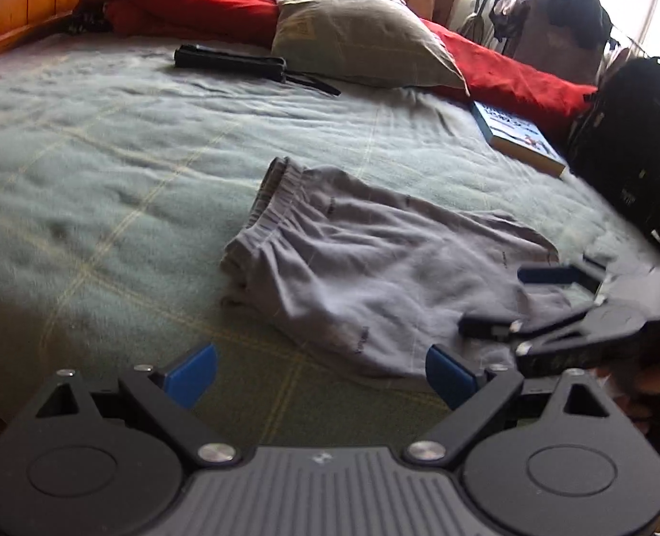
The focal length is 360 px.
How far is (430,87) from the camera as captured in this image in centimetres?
76.9

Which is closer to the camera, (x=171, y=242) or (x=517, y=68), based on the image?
(x=171, y=242)

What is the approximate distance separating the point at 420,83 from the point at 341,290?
25.17 inches

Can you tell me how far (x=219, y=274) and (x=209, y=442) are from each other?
183mm

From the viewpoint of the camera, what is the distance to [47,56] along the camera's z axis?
518 mm

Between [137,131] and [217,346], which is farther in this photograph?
[137,131]

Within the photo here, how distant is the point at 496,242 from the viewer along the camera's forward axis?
0.33m

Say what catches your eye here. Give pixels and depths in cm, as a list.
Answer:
- grey shorts [363, 271]: 25.3 cm
- bed [86, 142]: 30.0 cm

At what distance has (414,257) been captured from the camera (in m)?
0.27

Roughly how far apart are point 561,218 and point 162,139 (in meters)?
0.55

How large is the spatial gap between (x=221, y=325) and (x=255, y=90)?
1.433 ft

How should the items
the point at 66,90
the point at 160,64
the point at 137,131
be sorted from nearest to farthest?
the point at 137,131, the point at 66,90, the point at 160,64

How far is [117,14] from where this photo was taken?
645 millimetres

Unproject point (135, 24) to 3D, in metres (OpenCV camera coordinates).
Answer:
(-0.506, -0.640, 0.672)

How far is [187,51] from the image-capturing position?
51.4cm

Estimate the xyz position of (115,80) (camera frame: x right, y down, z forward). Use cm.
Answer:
(-33.8, -29.7, 43.4)

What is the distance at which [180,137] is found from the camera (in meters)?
0.35

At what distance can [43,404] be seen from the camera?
0.06 m
